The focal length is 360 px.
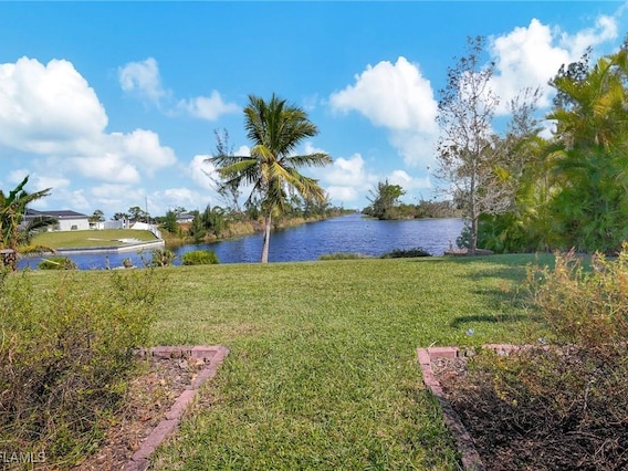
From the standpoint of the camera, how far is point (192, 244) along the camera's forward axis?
31332 mm

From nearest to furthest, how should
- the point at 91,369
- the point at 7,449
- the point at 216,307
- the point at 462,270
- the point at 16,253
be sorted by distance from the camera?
1. the point at 7,449
2. the point at 91,369
3. the point at 216,307
4. the point at 462,270
5. the point at 16,253

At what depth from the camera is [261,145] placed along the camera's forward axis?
1281cm

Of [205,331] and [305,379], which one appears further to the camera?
[205,331]

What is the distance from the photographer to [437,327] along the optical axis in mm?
3803

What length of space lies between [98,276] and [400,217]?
151 feet

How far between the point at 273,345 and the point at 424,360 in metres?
1.40

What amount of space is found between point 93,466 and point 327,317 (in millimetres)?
2750

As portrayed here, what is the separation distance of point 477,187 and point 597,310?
10.1 meters

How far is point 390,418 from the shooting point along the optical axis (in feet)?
7.29

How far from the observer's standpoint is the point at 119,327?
2.24m

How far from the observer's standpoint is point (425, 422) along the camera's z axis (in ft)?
7.08

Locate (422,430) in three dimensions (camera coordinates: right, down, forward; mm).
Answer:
(631, 1128, 2089)

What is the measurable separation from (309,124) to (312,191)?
254cm

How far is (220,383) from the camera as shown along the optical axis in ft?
9.12

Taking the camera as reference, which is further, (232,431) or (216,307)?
(216,307)

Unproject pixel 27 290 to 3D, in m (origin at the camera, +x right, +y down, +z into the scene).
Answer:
(-1.88, 0.36, 2.45)

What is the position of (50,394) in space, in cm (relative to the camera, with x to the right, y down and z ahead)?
(-137, 82, 193)

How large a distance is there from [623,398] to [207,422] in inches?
87.6

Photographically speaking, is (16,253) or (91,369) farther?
(16,253)

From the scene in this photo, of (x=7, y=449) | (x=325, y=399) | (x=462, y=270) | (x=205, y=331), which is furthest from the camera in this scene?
(x=462, y=270)

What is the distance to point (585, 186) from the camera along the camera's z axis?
787 cm

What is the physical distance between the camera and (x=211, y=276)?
25.2ft
